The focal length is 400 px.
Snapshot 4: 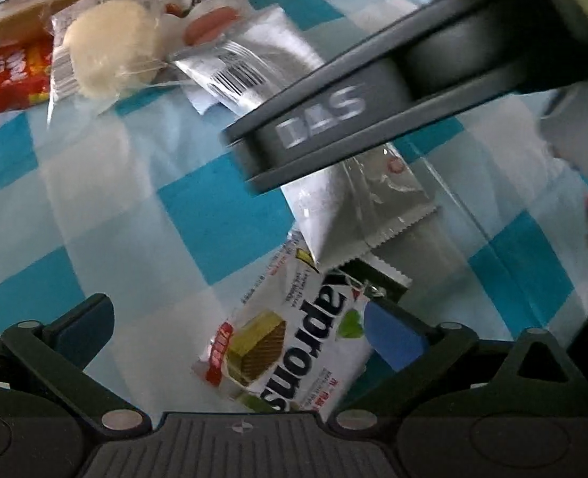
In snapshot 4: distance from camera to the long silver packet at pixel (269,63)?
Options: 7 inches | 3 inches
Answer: 7 inches
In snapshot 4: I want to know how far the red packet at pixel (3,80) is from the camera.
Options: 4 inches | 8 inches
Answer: 8 inches
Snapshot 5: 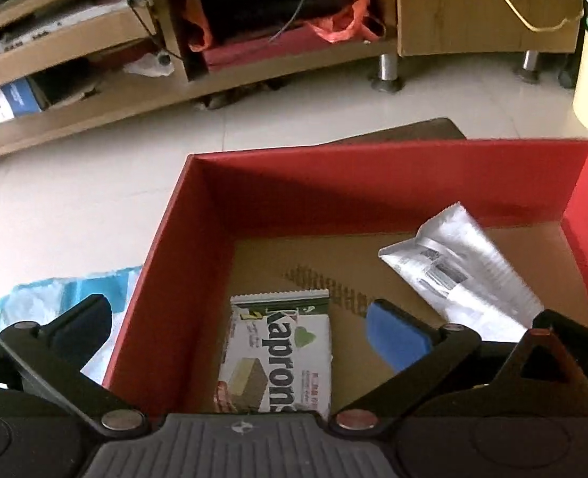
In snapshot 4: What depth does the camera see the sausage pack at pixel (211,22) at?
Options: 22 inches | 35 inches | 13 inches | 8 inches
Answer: 8 inches
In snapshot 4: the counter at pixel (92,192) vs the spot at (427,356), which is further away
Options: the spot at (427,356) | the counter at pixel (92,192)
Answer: the counter at pixel (92,192)
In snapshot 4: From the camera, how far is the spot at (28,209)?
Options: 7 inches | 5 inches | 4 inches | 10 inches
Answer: 7 inches
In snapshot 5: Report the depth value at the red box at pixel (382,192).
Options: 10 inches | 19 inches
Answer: 10 inches
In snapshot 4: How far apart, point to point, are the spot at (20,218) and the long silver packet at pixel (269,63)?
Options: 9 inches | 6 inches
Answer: 6 inches
